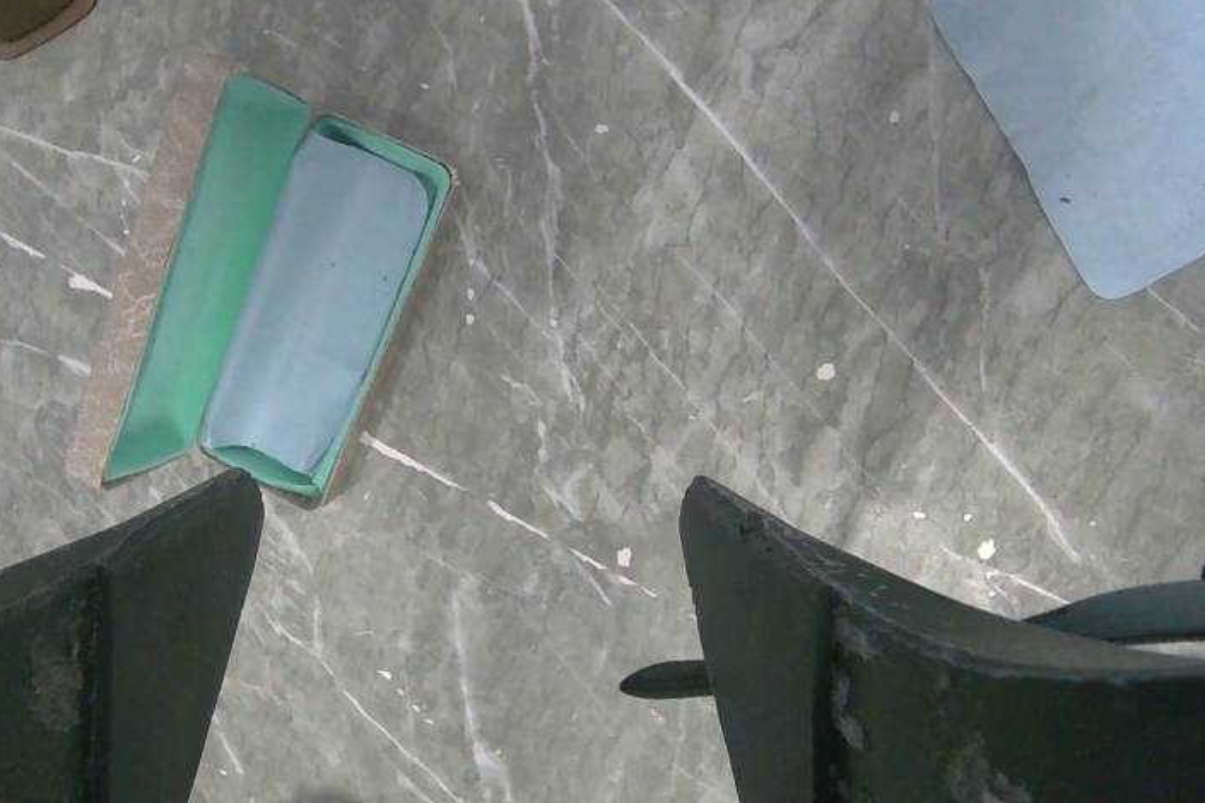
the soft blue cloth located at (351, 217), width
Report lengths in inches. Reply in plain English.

To grasp the soft blue cloth located at (351, 217), the gripper must open about 2.3 inches.

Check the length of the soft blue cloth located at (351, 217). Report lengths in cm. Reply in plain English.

The physical length of the soft blue cloth located at (351, 217) comes to roughly 13.8 centimetres.

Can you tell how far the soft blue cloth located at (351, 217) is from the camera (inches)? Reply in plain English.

From where the picture was taken, the soft blue cloth located at (351, 217) is about 12.2 inches away.

